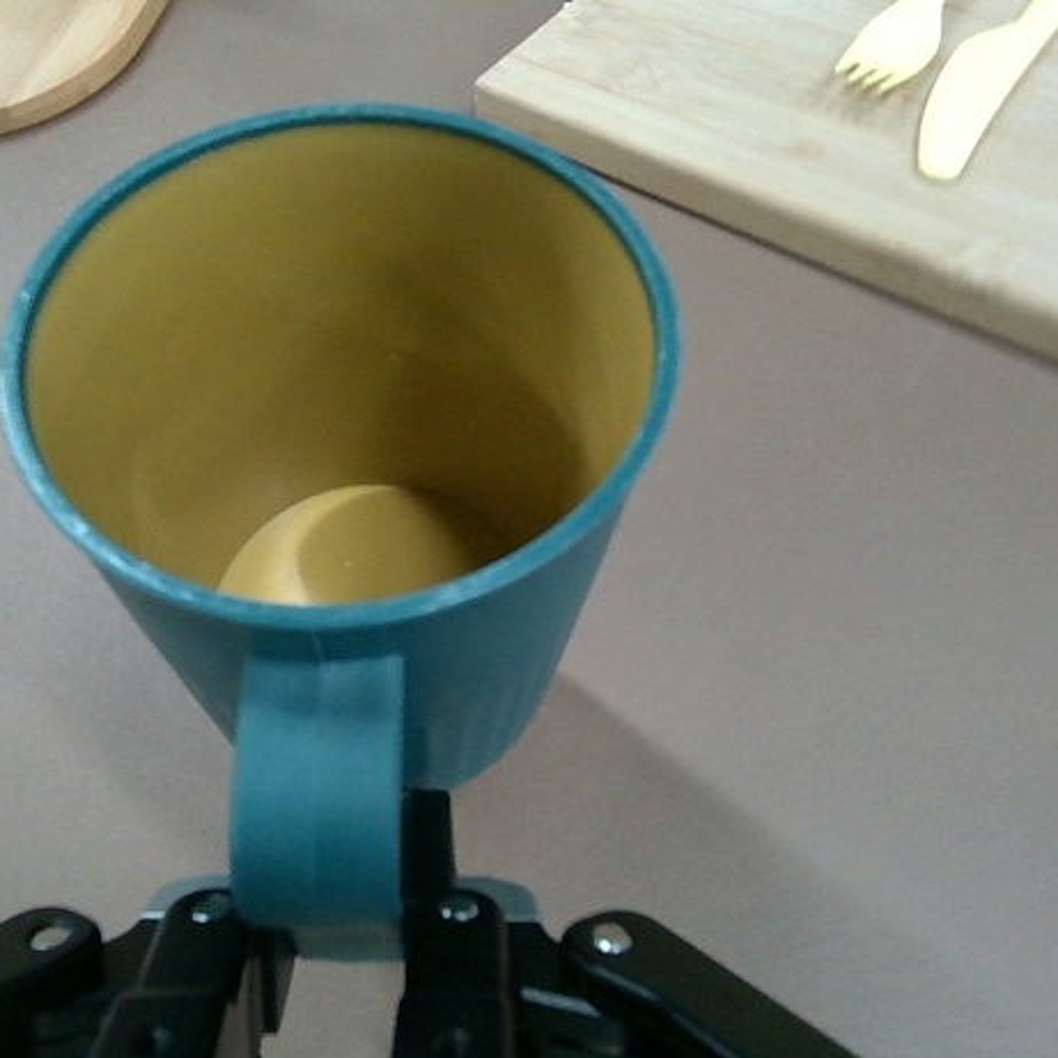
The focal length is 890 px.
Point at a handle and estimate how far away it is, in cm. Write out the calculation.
Position in the image: (320, 733)
Edges: (314, 930), (318, 662)
Size in pixels = √((318 - 314)² + (930 - 662)²) = 268 px
Physical size ≈ 3.0 cm
Depth = focal length × physical size / size in pixels = 890 × 3.0 / 268 = 10.0 cm
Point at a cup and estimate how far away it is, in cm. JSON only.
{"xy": [336, 389], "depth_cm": 17.0}
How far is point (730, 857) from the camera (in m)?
0.201
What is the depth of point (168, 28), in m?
0.417
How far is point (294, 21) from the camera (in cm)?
40.3
